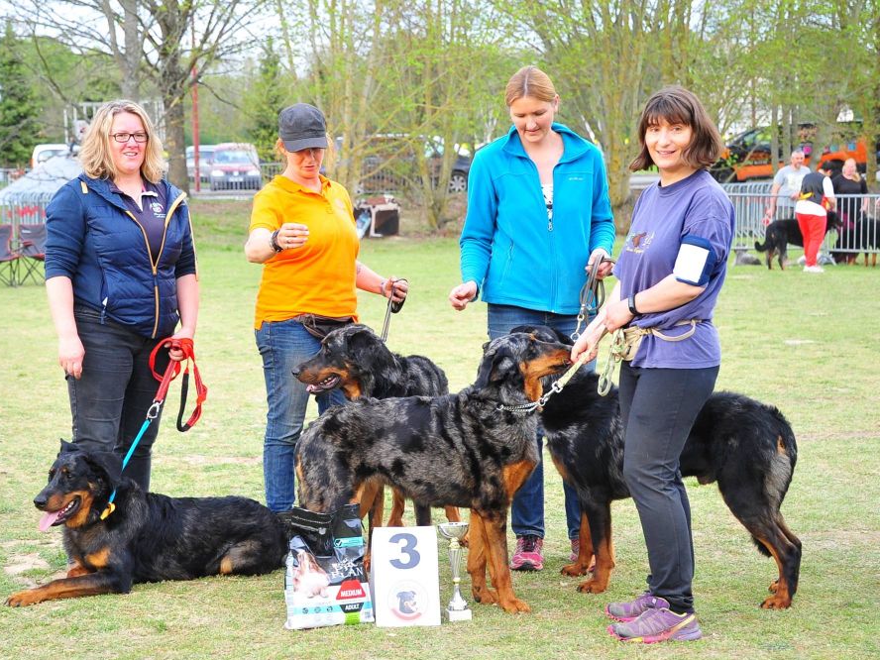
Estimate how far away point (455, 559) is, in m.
4.086
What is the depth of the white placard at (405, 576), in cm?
404.3
